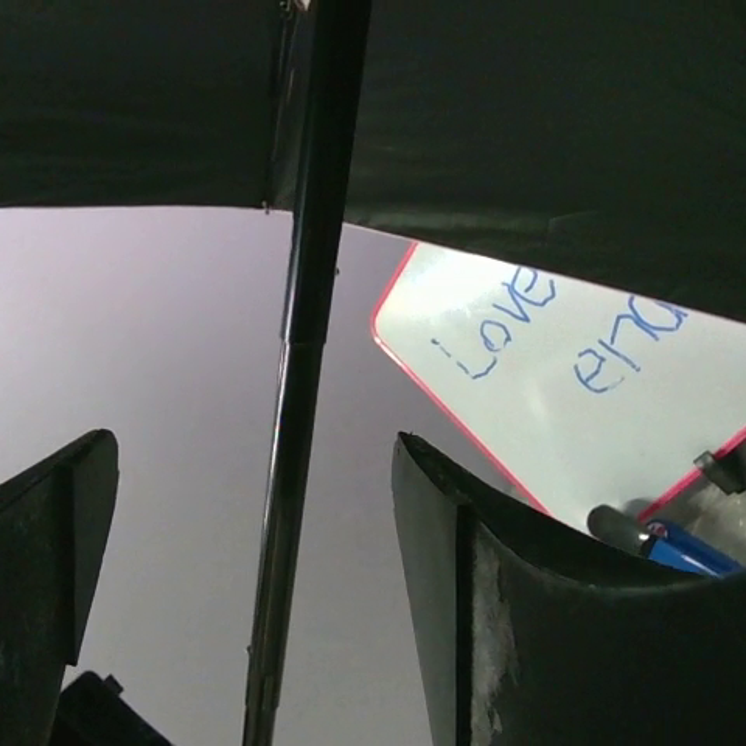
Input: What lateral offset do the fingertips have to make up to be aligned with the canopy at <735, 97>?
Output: 25.1 centimetres right
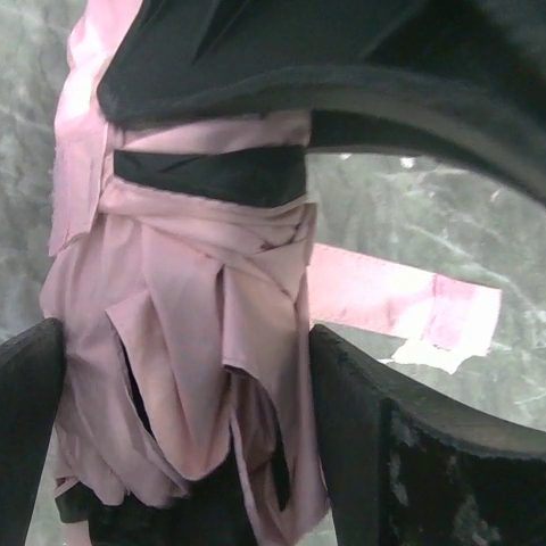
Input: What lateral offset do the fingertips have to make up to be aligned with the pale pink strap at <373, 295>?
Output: 7.4 centimetres right
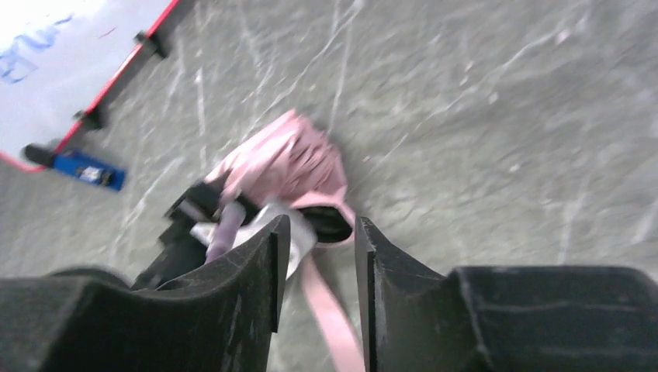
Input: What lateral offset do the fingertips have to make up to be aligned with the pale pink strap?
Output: 0.5 centimetres right
